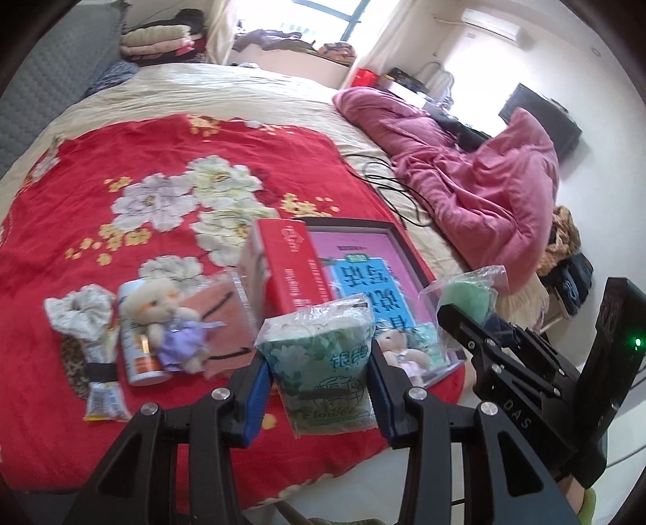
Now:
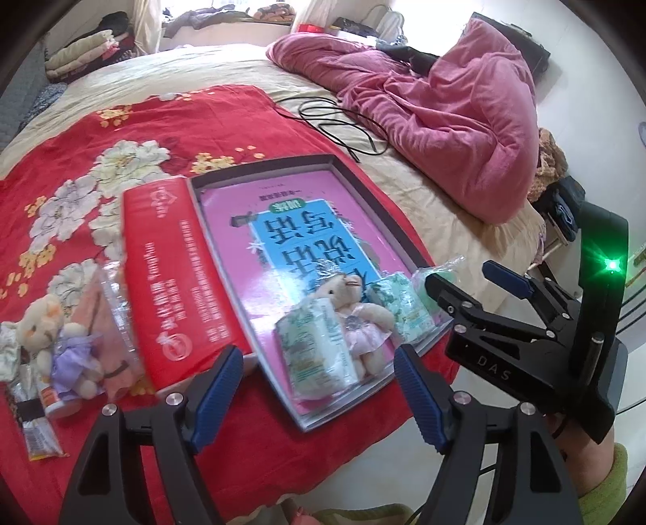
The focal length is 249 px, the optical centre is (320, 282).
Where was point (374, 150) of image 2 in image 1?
[419, 221]
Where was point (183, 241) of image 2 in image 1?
[312, 274]
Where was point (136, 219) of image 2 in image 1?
[274, 246]
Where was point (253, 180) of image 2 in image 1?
[333, 231]
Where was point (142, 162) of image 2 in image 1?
[237, 185]
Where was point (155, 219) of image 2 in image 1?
[289, 252]
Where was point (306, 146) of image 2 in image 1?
[370, 209]
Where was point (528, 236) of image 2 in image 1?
[530, 308]
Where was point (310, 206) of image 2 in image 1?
[372, 262]
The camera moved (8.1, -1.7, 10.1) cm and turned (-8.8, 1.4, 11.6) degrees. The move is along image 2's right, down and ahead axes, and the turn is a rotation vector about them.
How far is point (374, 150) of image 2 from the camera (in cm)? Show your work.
Same point in image 1: (419, 221)
Lens distortion: too large to triangulate
Depth by eye ≈ 48.7 cm
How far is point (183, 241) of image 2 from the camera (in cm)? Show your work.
Same point in image 1: (312, 274)
Lens distortion: too large to triangulate
Depth by eye ≈ 16.1 cm
